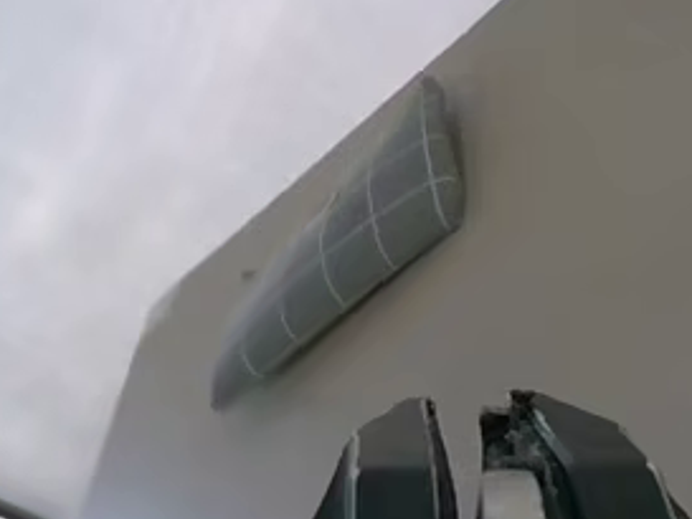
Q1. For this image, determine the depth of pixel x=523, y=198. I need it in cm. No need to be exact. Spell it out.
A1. forty-nine centimetres

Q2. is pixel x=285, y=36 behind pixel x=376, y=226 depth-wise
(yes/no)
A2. yes

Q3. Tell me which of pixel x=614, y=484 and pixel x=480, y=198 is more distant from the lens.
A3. pixel x=480, y=198

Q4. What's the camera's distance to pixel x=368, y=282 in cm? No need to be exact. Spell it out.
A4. fifty-six centimetres

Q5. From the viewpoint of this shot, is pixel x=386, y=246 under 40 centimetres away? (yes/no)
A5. no

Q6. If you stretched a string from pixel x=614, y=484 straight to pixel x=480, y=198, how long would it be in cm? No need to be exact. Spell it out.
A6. forty-five centimetres

